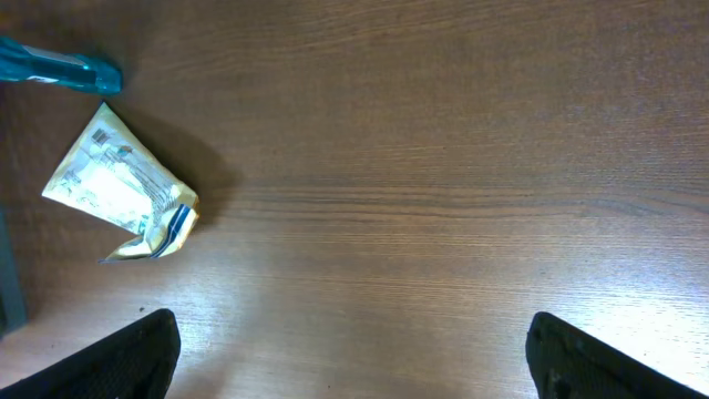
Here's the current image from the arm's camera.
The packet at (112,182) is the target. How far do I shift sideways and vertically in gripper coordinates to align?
left 272 mm / down 80 mm
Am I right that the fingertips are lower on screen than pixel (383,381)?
no
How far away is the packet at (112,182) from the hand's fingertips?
around 413 mm
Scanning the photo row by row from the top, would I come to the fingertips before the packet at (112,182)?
no
